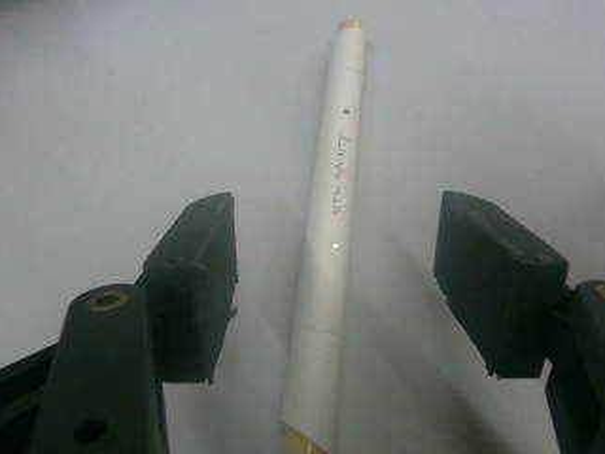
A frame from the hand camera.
In terms of distance to the camera, between the spot at (401, 199) and the spot at (222, 220) the larger belongs to the spot at (401, 199).
Of the spot at (594, 237) and the spot at (469, 419), the one with the larger depth is the spot at (594, 237).
Taking depth into account, the spot at (594, 237) and the spot at (469, 419) are 6.5 centimeters apart.
From the viewpoint of this photo, the spot at (138, 123) is 14.7 centimeters away.
